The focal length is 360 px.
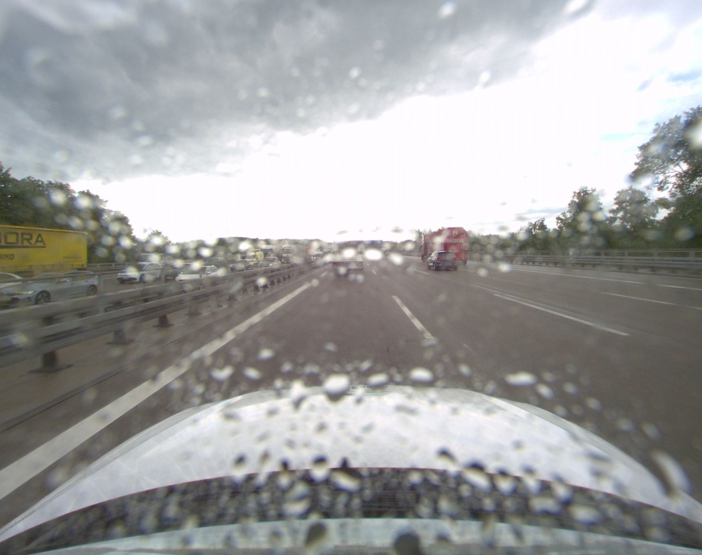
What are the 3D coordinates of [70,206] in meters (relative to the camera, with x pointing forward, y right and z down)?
(54.55, -42.82, -10.85)

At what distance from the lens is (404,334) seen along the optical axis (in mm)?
6441

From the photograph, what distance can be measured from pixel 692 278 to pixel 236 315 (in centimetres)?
2020

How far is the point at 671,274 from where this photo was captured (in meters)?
18.6

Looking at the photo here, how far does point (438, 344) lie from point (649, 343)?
3254mm

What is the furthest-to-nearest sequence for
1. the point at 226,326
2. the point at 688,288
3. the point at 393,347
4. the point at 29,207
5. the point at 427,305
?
the point at 29,207 > the point at 688,288 > the point at 427,305 > the point at 226,326 > the point at 393,347

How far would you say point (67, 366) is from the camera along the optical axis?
4.64 m

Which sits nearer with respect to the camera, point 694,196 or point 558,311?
point 558,311

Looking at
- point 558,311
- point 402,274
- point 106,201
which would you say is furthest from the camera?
point 106,201

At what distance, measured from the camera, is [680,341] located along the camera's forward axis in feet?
18.5

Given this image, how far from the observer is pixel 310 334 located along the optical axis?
657 cm

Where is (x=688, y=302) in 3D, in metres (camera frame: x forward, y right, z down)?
(9.34, 8.77, 0.63)

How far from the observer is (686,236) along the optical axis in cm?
2542

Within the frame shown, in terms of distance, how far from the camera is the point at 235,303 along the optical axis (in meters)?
10.1

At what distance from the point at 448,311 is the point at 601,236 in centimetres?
3870

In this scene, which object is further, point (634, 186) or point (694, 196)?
point (634, 186)

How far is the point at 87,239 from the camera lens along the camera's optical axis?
2798cm

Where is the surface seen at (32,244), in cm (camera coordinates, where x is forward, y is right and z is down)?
(2335, -2067, -217)

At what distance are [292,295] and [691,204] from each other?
32.9 meters

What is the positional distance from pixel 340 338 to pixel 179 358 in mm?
2443

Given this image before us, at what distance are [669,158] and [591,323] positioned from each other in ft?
104

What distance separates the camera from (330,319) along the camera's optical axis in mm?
8056

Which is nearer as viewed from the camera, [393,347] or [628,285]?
[393,347]
